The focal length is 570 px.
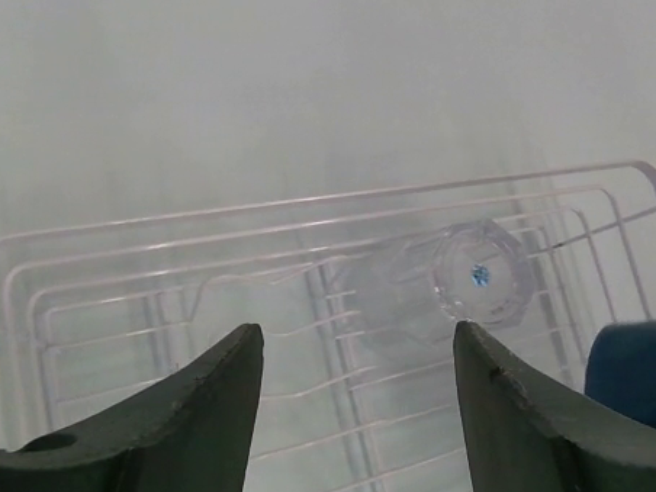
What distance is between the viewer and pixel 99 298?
34.5cm

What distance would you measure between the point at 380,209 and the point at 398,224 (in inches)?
0.67

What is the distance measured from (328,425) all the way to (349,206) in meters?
0.154

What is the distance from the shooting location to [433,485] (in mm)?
379

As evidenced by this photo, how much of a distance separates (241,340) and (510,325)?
0.217m

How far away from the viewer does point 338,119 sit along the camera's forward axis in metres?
0.431

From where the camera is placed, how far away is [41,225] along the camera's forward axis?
0.346 m

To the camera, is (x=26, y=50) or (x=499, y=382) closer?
(x=499, y=382)

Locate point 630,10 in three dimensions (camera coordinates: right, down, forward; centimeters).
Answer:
(31.7, -24.6, 57.9)

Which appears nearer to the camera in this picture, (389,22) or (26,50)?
(26,50)

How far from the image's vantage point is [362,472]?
14.45 inches

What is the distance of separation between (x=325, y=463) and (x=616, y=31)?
1.660ft

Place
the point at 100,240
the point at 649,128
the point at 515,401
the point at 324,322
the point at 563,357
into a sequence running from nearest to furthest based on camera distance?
the point at 515,401
the point at 100,240
the point at 324,322
the point at 563,357
the point at 649,128

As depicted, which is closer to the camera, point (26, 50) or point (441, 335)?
point (441, 335)

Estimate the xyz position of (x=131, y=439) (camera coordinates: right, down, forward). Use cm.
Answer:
(-2.6, 2.6, 7.7)

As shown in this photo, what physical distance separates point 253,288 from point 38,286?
0.125m

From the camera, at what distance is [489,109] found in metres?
0.481

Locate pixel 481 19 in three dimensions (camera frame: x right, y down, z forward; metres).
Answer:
(0.137, -0.202, 0.505)

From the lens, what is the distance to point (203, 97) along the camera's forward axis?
401 millimetres

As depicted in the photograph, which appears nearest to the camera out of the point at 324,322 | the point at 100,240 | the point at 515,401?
the point at 515,401

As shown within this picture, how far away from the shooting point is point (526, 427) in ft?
0.266

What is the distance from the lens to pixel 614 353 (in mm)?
215

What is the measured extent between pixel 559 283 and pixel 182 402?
42.5cm
